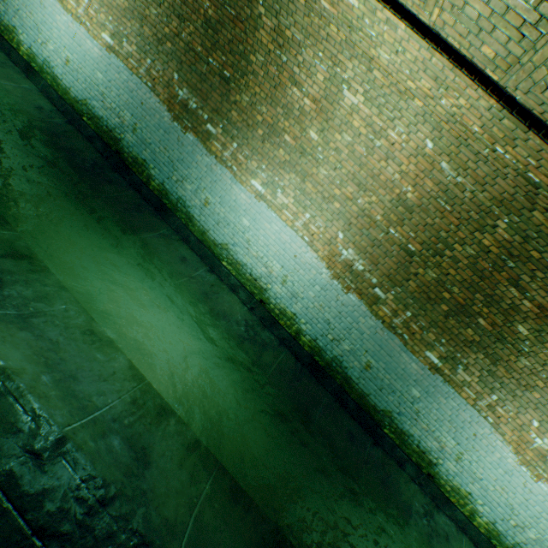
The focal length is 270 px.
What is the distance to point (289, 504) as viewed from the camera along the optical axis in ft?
11.7

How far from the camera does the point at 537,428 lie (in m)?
5.09

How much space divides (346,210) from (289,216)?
1.16 m

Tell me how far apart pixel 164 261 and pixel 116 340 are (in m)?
2.34

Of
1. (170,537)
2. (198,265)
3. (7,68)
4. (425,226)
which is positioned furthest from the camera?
(7,68)

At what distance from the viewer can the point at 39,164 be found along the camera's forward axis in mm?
5223

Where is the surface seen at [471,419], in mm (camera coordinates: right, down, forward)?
(3877, 2868, 5383)

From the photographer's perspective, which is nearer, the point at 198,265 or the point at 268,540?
the point at 268,540

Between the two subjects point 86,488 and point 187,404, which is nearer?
point 86,488

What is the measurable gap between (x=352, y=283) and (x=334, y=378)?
83.3 inches

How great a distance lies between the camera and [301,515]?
3578mm

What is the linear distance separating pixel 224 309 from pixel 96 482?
387cm

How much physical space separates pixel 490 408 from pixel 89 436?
6546 millimetres

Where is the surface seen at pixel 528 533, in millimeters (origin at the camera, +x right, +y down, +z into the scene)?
(4983, 5066, 5359)

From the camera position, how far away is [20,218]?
3871 millimetres

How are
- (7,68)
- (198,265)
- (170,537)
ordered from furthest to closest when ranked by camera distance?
(7,68), (198,265), (170,537)

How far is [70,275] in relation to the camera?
3.76 meters

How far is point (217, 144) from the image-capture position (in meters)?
5.98

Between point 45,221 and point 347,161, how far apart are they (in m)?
5.06

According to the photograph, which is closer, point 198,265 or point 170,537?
point 170,537

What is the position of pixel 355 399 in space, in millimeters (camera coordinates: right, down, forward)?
(1754, 2691, 5879)

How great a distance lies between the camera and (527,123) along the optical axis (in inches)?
101

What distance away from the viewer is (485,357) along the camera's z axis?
513 centimetres
